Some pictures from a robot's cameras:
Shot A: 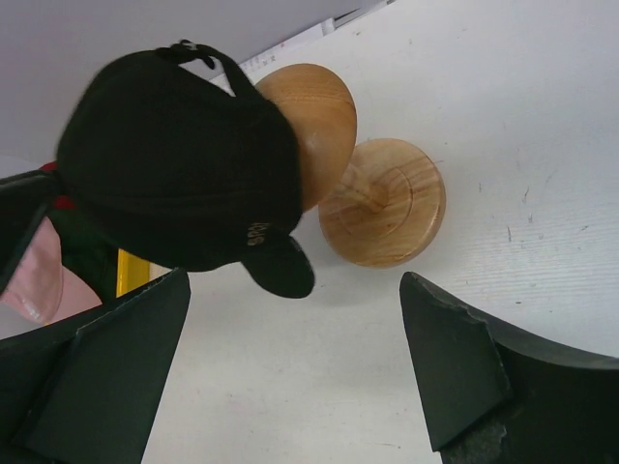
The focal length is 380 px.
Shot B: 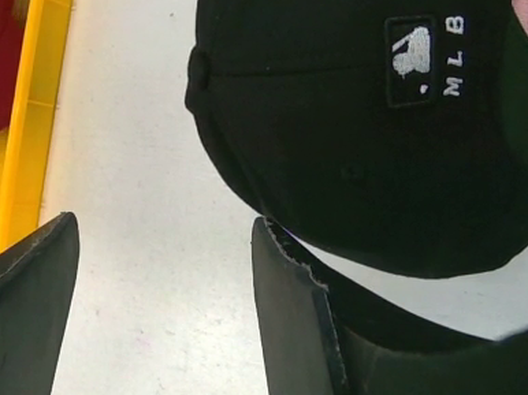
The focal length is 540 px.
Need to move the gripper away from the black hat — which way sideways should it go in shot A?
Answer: right
